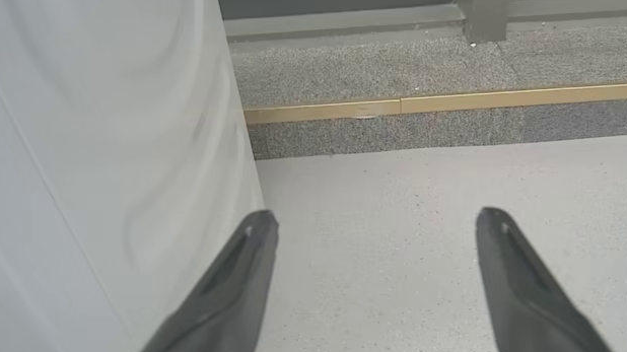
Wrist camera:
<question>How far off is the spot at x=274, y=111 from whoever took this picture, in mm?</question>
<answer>Somewhere near 946 mm.</answer>
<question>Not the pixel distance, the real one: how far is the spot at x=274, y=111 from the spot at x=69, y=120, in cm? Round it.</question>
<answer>Best guess: 63 cm.</answer>
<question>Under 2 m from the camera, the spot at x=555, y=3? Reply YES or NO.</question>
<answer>YES.</answer>
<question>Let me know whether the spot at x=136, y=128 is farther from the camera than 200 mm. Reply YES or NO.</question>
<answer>YES.</answer>
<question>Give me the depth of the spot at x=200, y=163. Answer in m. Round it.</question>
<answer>Roughly 0.55 m.</answer>
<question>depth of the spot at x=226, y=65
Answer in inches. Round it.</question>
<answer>The depth is 27 in.</answer>
